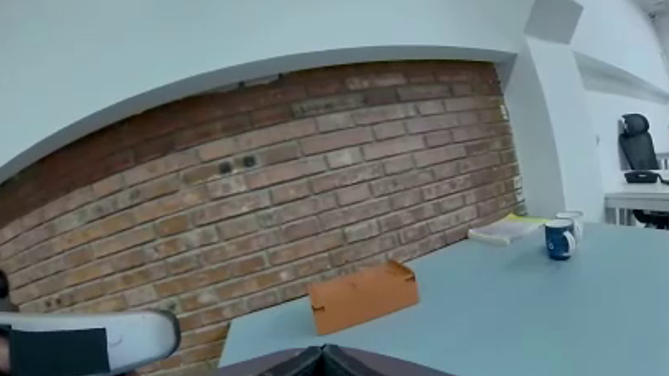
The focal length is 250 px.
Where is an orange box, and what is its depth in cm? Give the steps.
Position in the image: (366, 296)
Edges: (312, 311), (416, 280)
Size in the image = √((416 - 312)² + (311 - 280)²) = 109 px
True size ≈ 24.2 cm
Distance from the camera = focal length · true size / size in the image = 250 · 24.2 / 109 = 55.5 cm
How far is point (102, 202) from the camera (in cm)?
62.0
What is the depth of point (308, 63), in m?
0.631
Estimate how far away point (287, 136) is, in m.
0.714
